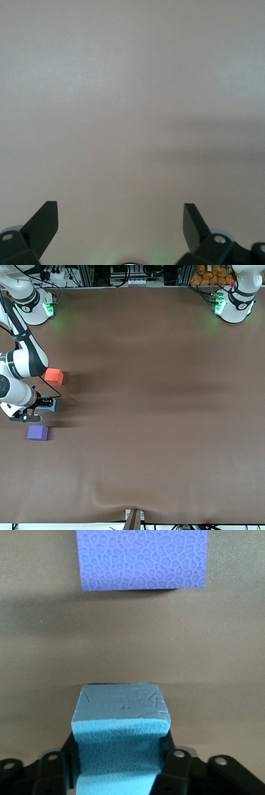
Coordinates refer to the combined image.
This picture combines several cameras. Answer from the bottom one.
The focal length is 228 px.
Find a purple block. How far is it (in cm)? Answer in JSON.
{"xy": [141, 550], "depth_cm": 9.5}
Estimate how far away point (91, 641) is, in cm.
16.6
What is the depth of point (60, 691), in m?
0.177
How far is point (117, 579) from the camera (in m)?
0.098
